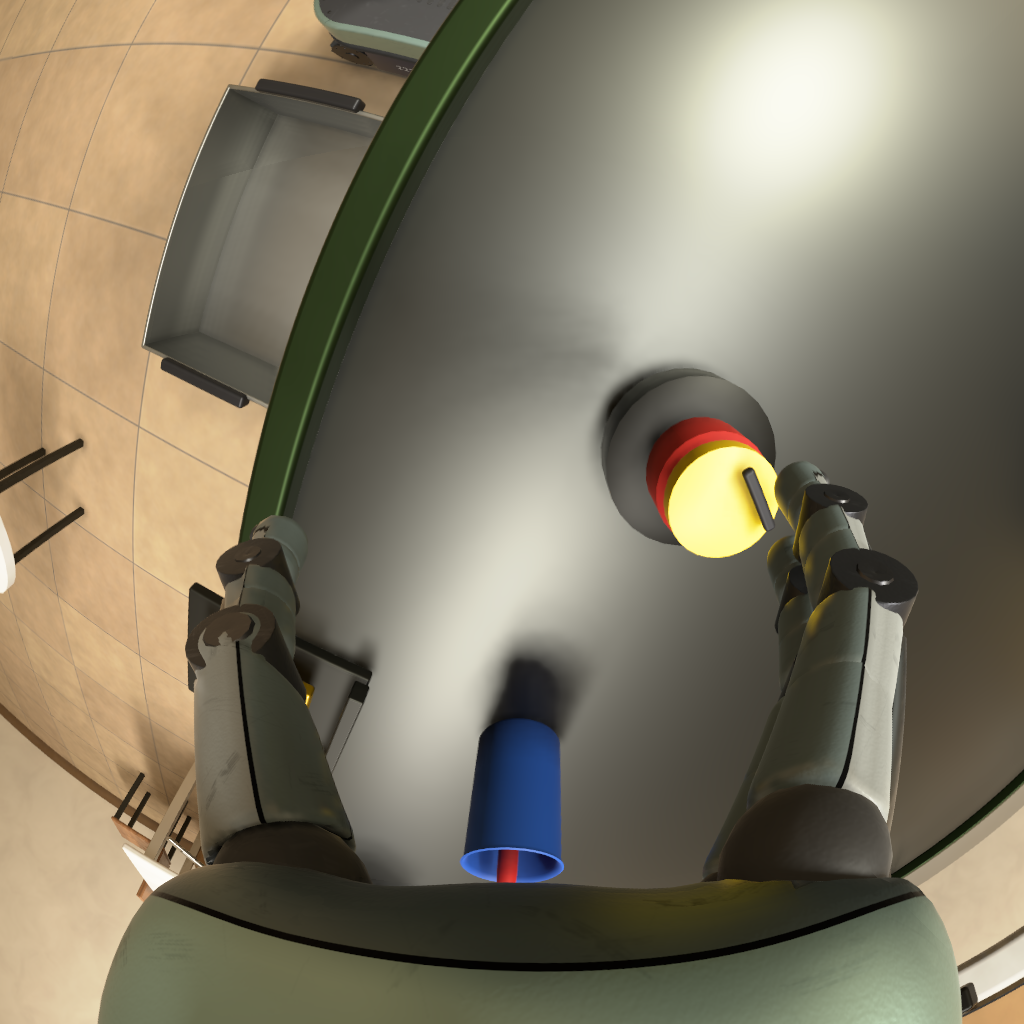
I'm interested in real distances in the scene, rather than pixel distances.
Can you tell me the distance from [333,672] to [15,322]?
6.831ft

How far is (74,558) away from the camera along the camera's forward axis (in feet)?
4.873

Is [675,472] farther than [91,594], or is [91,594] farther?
[91,594]

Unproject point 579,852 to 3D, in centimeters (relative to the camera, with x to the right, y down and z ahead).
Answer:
(9.1, 45.8, 52.8)

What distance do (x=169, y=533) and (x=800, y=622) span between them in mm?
1801

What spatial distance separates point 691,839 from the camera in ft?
1.679

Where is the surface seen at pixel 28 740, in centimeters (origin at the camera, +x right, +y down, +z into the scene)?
(-460.6, 217.7, 249.2)

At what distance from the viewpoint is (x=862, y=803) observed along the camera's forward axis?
1.24 inches

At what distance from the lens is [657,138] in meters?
0.203

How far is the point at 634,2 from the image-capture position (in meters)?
0.159

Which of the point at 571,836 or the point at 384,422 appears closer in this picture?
the point at 384,422

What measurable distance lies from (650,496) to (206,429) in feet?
4.525

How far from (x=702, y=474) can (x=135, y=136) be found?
1739 millimetres

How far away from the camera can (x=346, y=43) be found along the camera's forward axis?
2.043ft

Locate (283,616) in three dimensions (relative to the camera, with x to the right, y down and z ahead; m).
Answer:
(-0.049, 0.022, 0.093)

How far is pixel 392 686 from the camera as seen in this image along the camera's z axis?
39.1cm

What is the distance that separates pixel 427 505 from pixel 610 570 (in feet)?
0.434

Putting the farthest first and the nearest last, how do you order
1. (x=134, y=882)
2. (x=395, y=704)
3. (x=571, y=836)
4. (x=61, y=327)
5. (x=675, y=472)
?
1. (x=134, y=882)
2. (x=61, y=327)
3. (x=571, y=836)
4. (x=395, y=704)
5. (x=675, y=472)

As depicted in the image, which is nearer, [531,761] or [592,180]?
[592,180]

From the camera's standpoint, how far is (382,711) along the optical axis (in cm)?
40.8

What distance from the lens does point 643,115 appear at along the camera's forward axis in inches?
7.76

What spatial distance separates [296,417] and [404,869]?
0.705 metres

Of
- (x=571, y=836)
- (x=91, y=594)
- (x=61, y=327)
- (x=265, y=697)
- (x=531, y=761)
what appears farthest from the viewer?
(x=91, y=594)
